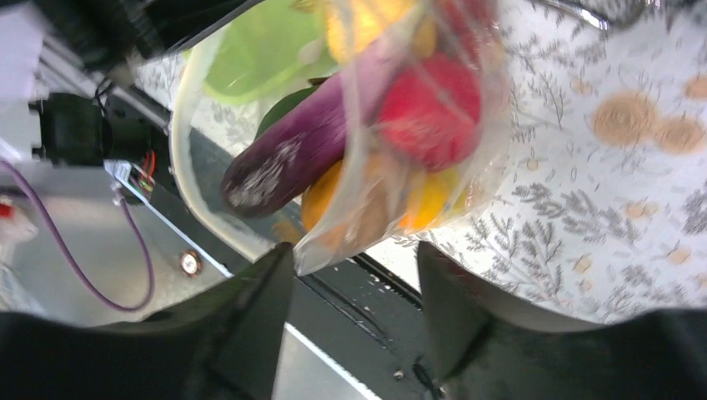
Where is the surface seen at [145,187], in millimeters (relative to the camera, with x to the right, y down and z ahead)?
(-321, -26, 543)

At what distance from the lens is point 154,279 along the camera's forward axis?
1.793ft

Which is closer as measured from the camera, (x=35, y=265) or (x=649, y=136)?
(x=649, y=136)

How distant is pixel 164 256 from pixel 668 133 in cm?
60.8

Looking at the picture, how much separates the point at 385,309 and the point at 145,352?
0.369 meters

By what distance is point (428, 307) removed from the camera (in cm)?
12.8

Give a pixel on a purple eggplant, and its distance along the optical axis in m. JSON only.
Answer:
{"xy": [292, 154], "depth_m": 0.167}

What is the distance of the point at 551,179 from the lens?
0.326m

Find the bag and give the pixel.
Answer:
(333, 242)

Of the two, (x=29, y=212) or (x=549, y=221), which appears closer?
(x=549, y=221)

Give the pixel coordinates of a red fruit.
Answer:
(429, 108)

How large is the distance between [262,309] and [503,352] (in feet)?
0.214

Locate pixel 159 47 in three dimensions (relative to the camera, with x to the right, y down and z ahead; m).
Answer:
(-0.080, -0.063, 0.144)

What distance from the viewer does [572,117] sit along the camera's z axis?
316mm

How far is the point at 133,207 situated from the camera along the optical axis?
55.7 cm

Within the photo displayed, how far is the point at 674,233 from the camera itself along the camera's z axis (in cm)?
29.3

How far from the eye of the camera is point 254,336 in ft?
0.308

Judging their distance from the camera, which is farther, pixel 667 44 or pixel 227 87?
pixel 227 87

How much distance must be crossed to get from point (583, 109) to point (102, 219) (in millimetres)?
686

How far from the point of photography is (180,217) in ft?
1.683
